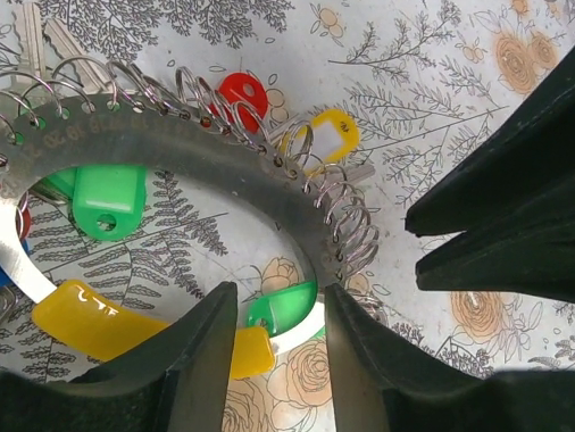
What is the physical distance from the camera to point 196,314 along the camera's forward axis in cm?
11.3

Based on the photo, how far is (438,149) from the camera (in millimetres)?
242

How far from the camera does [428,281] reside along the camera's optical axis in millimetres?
133

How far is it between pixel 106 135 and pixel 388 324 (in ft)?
0.456

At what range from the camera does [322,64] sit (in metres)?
0.216

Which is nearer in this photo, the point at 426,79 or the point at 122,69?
the point at 122,69

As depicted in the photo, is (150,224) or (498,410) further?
(150,224)

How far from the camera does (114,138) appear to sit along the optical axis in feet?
0.473

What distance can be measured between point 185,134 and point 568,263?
0.414 feet

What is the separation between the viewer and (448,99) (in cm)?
25.6

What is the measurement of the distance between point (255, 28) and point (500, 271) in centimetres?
14.7

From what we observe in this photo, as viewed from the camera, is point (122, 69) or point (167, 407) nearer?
point (167, 407)

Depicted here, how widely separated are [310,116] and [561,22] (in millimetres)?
267

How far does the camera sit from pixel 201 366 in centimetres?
9.1

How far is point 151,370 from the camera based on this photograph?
7.8cm

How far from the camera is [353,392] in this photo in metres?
0.089

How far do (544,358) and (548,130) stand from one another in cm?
18.2

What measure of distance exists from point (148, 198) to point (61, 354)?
59mm

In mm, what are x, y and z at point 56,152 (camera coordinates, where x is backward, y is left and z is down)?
(-136, 71, -19)

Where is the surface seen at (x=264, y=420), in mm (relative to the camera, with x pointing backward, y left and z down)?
(-161, 9, 76)

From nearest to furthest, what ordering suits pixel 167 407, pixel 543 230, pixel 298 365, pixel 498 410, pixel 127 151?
pixel 498 410
pixel 167 407
pixel 543 230
pixel 127 151
pixel 298 365

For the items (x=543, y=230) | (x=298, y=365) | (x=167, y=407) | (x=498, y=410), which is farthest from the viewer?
(x=298, y=365)

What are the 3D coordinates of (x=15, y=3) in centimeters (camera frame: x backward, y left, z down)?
(-15.5, 9.4, -7.3)
